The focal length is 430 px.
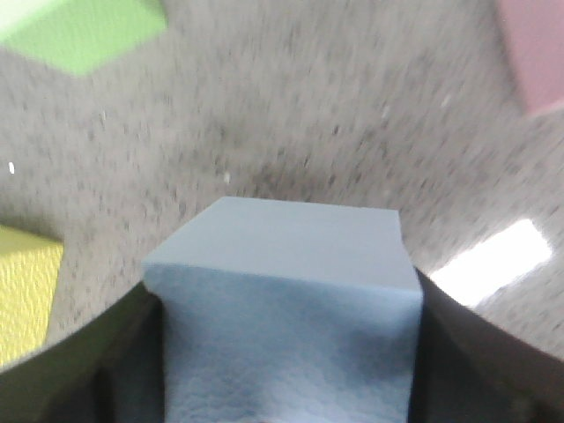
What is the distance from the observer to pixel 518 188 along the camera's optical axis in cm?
20.9

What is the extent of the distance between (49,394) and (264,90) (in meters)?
0.19

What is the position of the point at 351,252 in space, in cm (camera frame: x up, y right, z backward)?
(-1.4, 1.6, -10.3)

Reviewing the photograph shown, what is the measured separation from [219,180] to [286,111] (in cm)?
5.2

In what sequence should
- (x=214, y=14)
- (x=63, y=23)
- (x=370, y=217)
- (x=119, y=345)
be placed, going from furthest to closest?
(x=214, y=14)
(x=63, y=23)
(x=370, y=217)
(x=119, y=345)

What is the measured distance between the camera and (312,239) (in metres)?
0.11

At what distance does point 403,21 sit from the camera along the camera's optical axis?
0.22 metres

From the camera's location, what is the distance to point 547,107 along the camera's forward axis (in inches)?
7.47

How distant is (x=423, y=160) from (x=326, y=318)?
0.485 feet

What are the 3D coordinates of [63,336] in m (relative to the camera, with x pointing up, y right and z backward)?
(-0.084, -0.128, -0.253)

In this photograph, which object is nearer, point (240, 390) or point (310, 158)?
point (240, 390)

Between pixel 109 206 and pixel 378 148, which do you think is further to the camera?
pixel 109 206

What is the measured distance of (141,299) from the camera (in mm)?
94

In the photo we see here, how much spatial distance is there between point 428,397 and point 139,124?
0.679ft

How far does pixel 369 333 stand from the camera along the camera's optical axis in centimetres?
8.9

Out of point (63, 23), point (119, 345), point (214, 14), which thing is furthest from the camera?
point (214, 14)

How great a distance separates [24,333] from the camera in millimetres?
237

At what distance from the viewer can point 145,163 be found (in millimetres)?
243

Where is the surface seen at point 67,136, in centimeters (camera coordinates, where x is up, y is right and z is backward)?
(3.2, -12.4, -25.1)

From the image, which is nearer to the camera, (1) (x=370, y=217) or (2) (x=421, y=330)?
(2) (x=421, y=330)

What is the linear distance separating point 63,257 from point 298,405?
0.20m

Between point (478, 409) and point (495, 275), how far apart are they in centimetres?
16.2

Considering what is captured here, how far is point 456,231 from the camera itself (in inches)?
8.46
